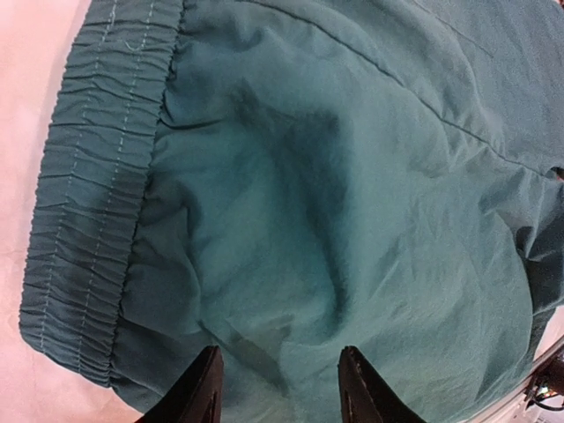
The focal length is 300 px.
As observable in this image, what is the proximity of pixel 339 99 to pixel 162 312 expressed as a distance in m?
0.114

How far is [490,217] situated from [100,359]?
27.5cm

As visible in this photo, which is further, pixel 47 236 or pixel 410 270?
pixel 410 270

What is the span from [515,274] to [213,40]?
1.048 ft

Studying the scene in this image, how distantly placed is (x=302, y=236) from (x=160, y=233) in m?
0.062

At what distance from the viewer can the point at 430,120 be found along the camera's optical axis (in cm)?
16.0

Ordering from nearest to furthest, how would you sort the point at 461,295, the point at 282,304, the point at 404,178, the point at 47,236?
the point at 47,236
the point at 282,304
the point at 404,178
the point at 461,295

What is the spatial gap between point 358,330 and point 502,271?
0.175 metres

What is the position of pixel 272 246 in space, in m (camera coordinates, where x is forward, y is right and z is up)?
(0.130, -0.003, -0.017)

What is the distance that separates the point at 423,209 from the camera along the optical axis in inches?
6.70

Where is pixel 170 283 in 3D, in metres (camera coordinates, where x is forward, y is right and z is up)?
(0.111, -0.043, -0.030)

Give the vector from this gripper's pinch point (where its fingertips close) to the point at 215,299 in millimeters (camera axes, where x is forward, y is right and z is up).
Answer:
(30, -28, 13)

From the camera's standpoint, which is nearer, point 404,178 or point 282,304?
point 282,304

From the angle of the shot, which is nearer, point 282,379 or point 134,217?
point 134,217

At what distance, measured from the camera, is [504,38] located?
20.4cm

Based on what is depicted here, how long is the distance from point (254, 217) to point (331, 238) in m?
0.036

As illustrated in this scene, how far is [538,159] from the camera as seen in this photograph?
237 millimetres

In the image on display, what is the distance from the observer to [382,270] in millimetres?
154

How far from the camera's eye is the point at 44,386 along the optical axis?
0.113 meters

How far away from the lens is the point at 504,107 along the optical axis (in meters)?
0.207

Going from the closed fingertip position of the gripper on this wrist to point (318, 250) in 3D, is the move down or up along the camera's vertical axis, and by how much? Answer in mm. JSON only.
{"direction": "up", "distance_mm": 32}

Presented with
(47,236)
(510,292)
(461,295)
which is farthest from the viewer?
(510,292)

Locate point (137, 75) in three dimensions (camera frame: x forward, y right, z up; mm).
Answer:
(100, -55, 51)

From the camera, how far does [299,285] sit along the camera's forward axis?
0.134 metres

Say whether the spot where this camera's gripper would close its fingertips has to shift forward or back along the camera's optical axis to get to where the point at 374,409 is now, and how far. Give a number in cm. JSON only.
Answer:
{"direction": "back", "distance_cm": 3.5}

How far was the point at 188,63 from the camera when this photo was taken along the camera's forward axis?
103 millimetres

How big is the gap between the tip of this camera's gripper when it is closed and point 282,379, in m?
0.065
